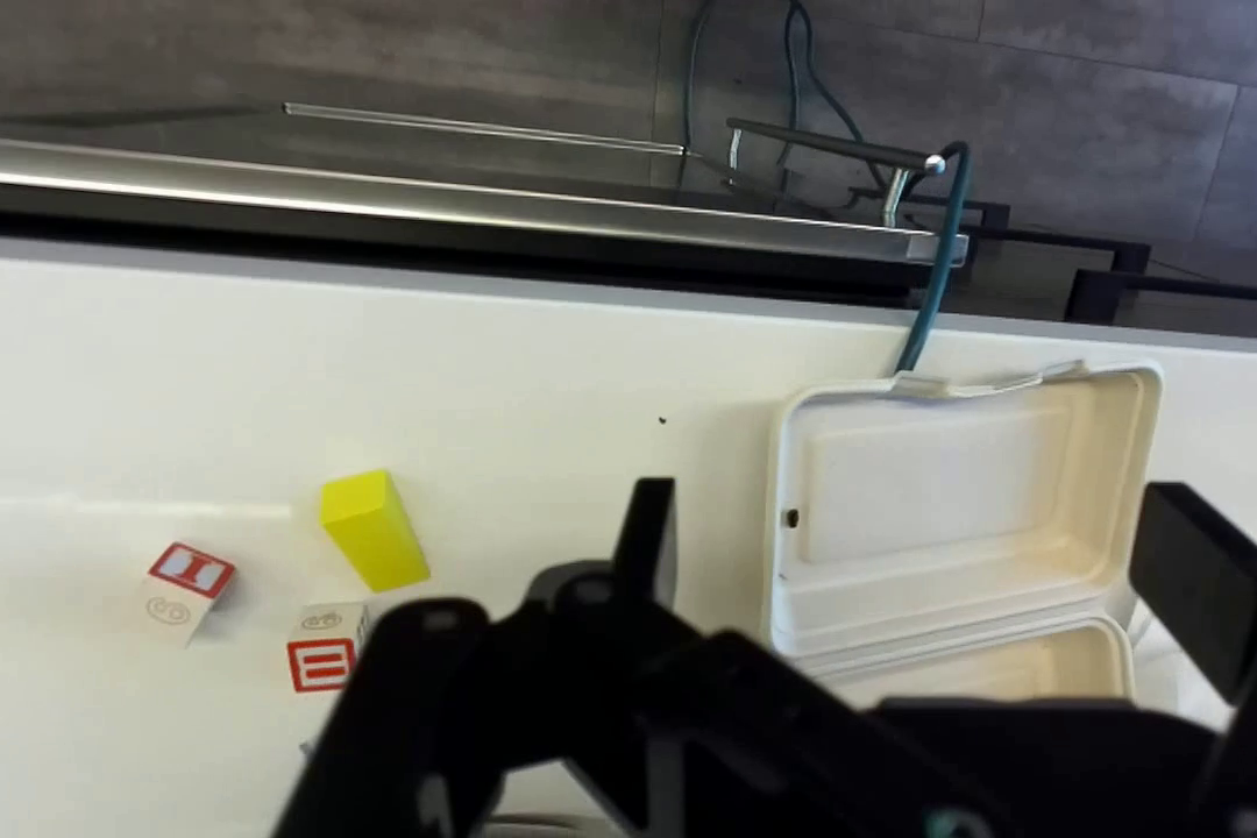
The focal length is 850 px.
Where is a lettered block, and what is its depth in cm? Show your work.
Location: (329, 630)
Edge pixels: (327, 604), (327, 690)
Span in pixels = 690 - 604 = 86 px
True span ≈ 4.2 cm
Distance = focal length · true span / span in pixels = 850 · 4.2 / 86 = 41.5 cm
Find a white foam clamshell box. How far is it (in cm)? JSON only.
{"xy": [954, 492], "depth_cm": 46.2}
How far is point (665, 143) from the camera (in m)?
1.231
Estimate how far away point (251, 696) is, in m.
0.434
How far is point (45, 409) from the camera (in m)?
0.365
